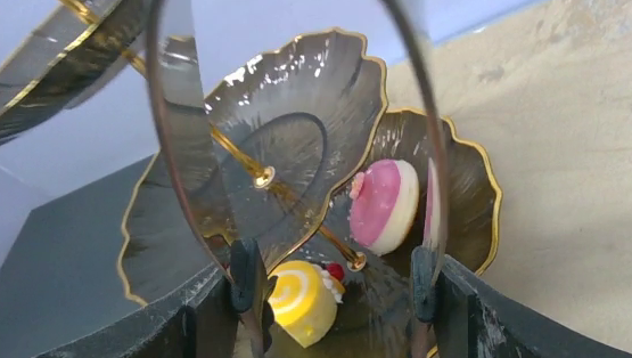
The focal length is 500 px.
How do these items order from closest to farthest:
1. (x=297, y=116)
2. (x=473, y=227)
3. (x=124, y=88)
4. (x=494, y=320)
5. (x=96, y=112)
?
1. (x=494, y=320)
2. (x=473, y=227)
3. (x=297, y=116)
4. (x=124, y=88)
5. (x=96, y=112)

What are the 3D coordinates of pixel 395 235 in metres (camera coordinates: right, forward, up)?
(0.055, 0.338, -0.039)

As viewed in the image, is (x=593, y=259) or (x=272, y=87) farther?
(x=272, y=87)

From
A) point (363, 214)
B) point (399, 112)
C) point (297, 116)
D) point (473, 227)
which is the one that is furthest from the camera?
point (399, 112)

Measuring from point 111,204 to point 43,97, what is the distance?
0.467 meters

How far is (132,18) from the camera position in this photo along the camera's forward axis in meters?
0.180

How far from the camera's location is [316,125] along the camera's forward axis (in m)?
0.309

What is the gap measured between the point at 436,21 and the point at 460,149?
0.219 metres

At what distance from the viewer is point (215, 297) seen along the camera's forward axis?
11.5 cm

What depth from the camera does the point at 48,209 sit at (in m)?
0.731

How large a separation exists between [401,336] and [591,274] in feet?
0.387

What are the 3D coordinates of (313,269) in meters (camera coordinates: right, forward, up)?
(-0.001, 0.353, -0.065)

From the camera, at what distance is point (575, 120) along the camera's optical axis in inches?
13.55

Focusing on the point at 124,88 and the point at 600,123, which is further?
the point at 124,88

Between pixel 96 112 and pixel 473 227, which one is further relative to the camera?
pixel 96 112

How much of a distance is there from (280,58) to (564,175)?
8.16 inches

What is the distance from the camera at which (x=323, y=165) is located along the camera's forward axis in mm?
273

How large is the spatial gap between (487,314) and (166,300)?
0.065m

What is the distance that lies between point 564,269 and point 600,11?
22.8 cm

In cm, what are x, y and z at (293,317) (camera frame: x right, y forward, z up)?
(-1.5, 33.1, -9.4)

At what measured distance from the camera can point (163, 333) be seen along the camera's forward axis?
87mm

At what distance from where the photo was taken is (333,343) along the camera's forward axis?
0.336 meters

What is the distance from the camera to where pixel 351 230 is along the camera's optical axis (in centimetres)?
36.5
